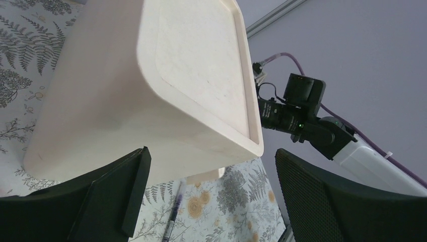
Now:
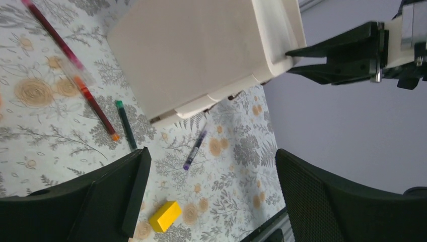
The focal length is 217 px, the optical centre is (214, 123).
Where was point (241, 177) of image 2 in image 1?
[230, 227]
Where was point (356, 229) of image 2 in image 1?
on the gripper
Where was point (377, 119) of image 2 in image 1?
[366, 134]
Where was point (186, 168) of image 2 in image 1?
out of view
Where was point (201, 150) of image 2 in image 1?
[178, 220]
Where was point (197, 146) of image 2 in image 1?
[173, 219]
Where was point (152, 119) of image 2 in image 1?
hidden
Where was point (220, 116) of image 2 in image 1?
hidden
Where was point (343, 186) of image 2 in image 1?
on the gripper
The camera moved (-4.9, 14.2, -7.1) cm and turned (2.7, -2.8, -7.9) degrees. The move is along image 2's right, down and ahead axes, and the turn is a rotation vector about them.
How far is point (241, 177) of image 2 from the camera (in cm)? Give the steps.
In image 1: (230, 227)
Lens distortion: small
With the camera's turn undone = (230, 227) rotated by (-2.7, 2.8, 7.9) degrees = (226, 242)
Parallax in y = 242 − 177 = 65 px
Pixels from centre = 242 − 123 = 119 px
Depth = (focal length × move down − pixels from centre × move ahead) / parallax = (217 × 14.2 − 119 × (-7.1)) / 65 = (3081.4 − (-844.9)) / 65 = 3926.3 / 65 = 60.4 cm
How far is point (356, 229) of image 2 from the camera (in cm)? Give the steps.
In image 1: it moves with the camera, so can't triangulate
Estimated depth ≈ 6.3 cm
